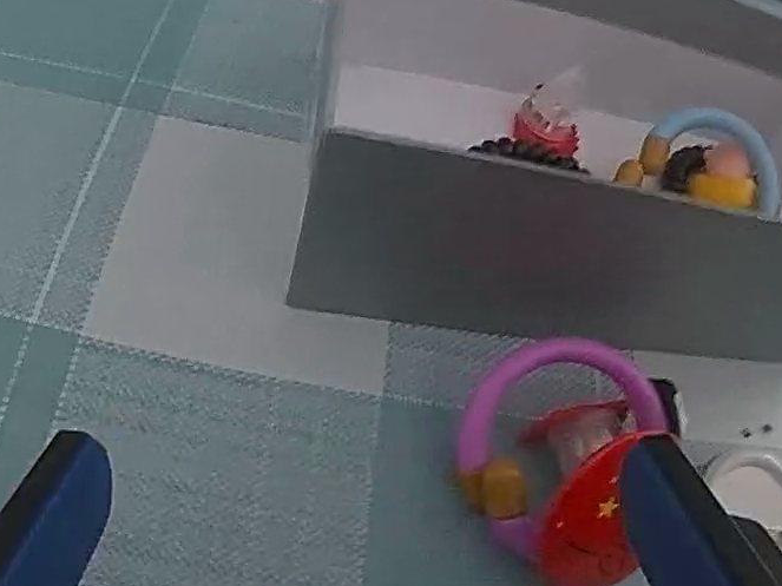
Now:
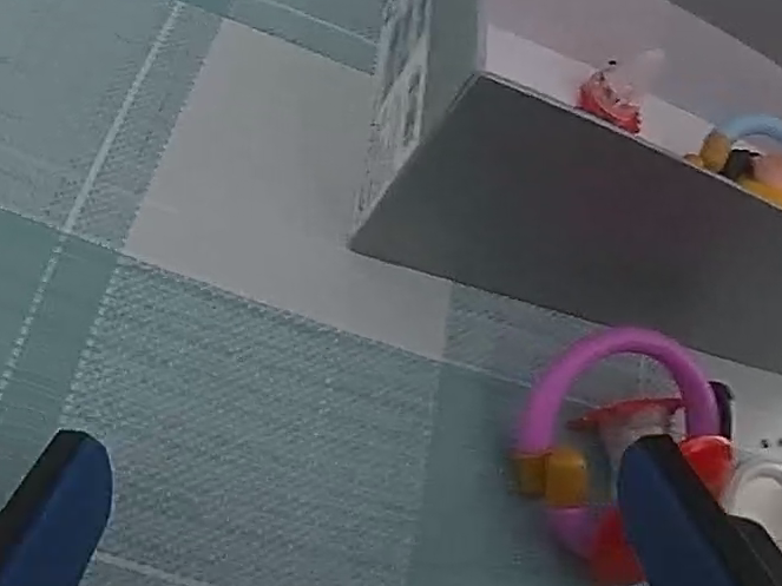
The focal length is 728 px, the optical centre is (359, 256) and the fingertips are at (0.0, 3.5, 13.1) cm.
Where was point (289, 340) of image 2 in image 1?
[231, 393]
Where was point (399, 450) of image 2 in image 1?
[343, 481]
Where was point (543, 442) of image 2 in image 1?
[478, 459]
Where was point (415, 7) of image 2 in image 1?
[317, 75]
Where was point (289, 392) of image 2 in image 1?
[234, 439]
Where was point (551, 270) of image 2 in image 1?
[474, 297]
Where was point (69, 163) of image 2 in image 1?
[31, 262]
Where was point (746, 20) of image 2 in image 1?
[669, 18]
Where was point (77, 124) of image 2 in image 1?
[36, 227]
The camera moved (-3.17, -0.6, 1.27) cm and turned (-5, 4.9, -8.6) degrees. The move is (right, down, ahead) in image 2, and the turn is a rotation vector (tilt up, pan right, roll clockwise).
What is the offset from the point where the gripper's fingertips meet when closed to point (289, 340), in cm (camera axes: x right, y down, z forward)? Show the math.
In image 1: (231, 393)
Lens distortion: small
Corrected for the turn = (231, 393) rotated by (5, -4.9, 8.6) degrees = (153, 305)
Shift in x = 153 - 289 = -136 px
Pixels from centre = 153 - 359 = -206 px
Depth = (focal length · move right - pixels from centre · move ahead) / shift = (728 · (-3.17) - (-206) · 1.27) / (-136) = (-2307.76 - (-261.62)) / (-136) = -2046.14 / (-136) = 15.0 cm
Right of the camera = (x - centre x) · depth / focal length = (289 - 359) · 15.0 / 728 = -1.4 cm
Down from the camera = (y - centre y) · depth / focal length = (340 - 256) · 15.0 / 728 = 1.7 cm
From the fingertips = (right, down, depth) - fingertips = (-1.4, 1.7, 15.0) - (0.0, 3.5, 13.1) = (-1.4, -1.8, 1.9) cm
Between the fingers? no
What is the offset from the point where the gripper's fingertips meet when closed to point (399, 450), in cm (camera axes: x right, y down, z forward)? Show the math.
In image 1: (343, 481)
Lens distortion: small
Corrected for the turn = (343, 481) rotated by (5, -4.9, 8.6) degrees = (253, 405)
Shift in x = 253 - 399 = -146 px
Pixels from centre = 253 - 359 = -106 px
Depth = (focal length · move right - pixels from centre · move ahead) / shift = (728 · (-3.17) - (-106) · 1.27) / (-146) = (-2307.76 - (-134.62)) / (-146) = -2173.14 / (-146) = 14.9 cm
Right of the camera = (x - centre x) · depth / focal length = (399 - 359) · 14.9 / 728 = 0.8 cm
Down from the camera = (y - centre y) · depth / focal length = (450 - 256) · 14.9 / 728 = 4.0 cm
From the fingertips = (right, down, depth) - fingertips = (0.8, 4.0, 14.9) - (0.0, 3.5, 13.1) = (0.8, 0.5, 1.8) cm
Between the fingers? no
